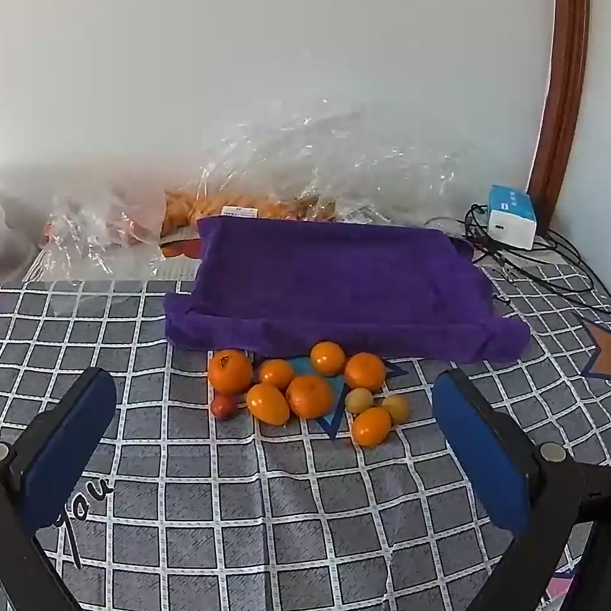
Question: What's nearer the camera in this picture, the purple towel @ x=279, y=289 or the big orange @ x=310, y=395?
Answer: The big orange

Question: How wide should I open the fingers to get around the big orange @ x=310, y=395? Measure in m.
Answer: About 0.038 meters

